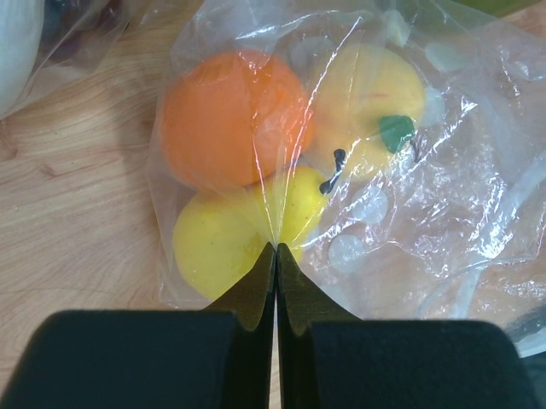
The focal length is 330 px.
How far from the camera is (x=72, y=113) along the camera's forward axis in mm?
186

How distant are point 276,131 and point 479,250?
0.251 meters

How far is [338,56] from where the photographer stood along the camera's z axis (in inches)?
8.77

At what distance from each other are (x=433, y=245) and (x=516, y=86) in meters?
0.172

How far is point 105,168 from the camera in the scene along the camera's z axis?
7.63 inches

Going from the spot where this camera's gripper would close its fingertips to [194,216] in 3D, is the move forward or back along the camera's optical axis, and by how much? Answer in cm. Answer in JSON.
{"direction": "forward", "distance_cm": 2.4}

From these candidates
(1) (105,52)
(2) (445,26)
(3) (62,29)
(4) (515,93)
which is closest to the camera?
(3) (62,29)

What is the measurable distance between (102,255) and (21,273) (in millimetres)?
41

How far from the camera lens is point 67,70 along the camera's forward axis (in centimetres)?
15.4

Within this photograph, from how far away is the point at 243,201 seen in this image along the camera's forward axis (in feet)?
0.525

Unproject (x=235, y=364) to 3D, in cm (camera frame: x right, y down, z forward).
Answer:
(-0.5, 1.8, 3.8)

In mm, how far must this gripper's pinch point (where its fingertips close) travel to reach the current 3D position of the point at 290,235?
12

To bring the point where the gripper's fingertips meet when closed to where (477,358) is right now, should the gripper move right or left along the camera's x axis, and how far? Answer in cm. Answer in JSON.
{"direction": "right", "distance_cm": 1.9}

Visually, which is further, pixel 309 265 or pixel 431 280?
pixel 431 280

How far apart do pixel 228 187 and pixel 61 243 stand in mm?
108

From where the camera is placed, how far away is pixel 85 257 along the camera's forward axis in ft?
0.634

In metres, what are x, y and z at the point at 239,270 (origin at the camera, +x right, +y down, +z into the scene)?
(-0.020, 0.032, 0.166)

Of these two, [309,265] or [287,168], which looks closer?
[287,168]

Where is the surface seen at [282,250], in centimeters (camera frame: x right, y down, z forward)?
(0.2, 1.7, 13.4)

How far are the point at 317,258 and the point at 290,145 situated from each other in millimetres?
110

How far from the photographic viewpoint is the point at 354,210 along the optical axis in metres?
0.251

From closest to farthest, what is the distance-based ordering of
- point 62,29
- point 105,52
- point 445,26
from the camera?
1. point 62,29
2. point 105,52
3. point 445,26

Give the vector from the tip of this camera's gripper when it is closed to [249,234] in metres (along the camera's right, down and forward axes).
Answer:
(-0.013, -0.007, 0.011)

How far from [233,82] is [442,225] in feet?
0.735

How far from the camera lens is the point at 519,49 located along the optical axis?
1.001ft

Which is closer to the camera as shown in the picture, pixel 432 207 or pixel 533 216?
pixel 432 207

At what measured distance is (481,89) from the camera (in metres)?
0.296
